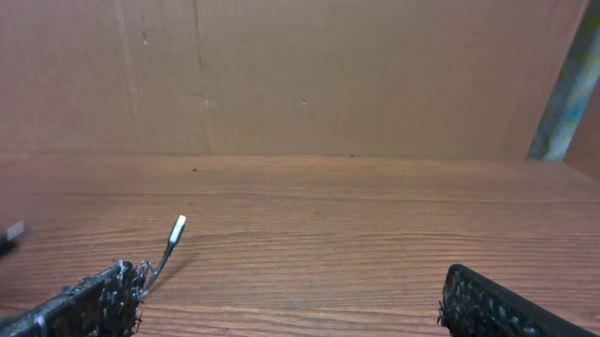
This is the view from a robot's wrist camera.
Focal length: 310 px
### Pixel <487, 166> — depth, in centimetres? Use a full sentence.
In camera coordinates, pixel <487, 166> has a depth of 59.0 centimetres.

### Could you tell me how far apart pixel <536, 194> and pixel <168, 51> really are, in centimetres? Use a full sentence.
The distance separating pixel <536, 194> and pixel <168, 51> is roughly 68.4 centimetres.

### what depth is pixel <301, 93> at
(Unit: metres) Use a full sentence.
Measured from the camera, pixel <301, 93> is 0.584 metres away.

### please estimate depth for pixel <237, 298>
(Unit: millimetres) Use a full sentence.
Along the camera's viewing axis, pixel <237, 298> is 309 millimetres out.

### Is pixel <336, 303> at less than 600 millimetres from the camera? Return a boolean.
true

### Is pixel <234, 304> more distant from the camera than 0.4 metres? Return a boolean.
false

